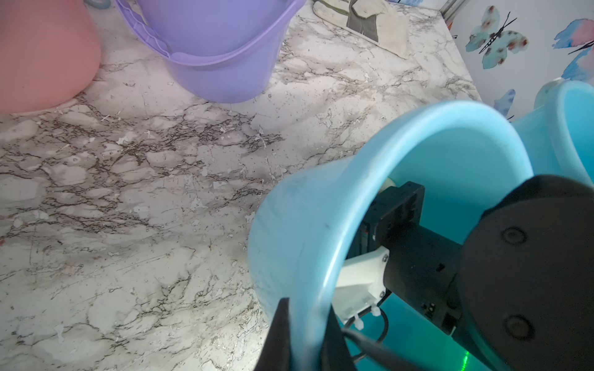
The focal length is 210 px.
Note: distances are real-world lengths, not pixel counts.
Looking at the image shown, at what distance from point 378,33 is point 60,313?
2.150 feet

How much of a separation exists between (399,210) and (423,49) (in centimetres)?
54.8

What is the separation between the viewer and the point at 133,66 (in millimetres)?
282

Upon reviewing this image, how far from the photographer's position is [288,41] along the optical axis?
14.93 inches

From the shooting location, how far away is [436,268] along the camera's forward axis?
0.430 ft

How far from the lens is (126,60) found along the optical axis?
11.04 inches

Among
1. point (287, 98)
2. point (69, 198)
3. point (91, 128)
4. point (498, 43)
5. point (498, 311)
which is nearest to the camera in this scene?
point (498, 311)

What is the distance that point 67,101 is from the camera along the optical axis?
0.810ft

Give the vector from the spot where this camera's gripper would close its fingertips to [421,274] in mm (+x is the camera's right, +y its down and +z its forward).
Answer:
(78, 1, 39)

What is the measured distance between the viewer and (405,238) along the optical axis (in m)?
0.150

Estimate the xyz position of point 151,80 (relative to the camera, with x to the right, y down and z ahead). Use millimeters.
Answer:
(-203, -139, 283)

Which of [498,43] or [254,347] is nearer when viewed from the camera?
[254,347]

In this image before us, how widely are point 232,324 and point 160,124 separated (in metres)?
0.251

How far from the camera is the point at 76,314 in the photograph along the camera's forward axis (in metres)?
0.202

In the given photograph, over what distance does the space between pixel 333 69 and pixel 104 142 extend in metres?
0.370

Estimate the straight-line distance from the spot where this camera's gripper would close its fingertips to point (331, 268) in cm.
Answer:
4.5

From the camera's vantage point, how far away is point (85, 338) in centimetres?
20.0

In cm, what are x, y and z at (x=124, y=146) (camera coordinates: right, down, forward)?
(-21.4, -4.9, 25.3)

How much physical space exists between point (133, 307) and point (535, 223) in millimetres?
315

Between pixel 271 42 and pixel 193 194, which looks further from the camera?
pixel 193 194

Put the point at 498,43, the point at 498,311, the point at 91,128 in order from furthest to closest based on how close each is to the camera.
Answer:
the point at 498,43 → the point at 91,128 → the point at 498,311

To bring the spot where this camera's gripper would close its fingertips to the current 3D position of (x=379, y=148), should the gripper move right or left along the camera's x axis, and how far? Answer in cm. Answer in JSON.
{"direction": "right", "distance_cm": 2.8}

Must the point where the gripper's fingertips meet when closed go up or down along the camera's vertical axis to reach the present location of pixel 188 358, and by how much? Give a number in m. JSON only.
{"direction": "down", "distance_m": 0.117}

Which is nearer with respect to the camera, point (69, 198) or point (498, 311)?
point (498, 311)

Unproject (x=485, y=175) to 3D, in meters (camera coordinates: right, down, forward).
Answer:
(0.120, -0.009, 0.134)

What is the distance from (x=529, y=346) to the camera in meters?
0.067

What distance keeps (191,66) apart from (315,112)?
0.198 meters
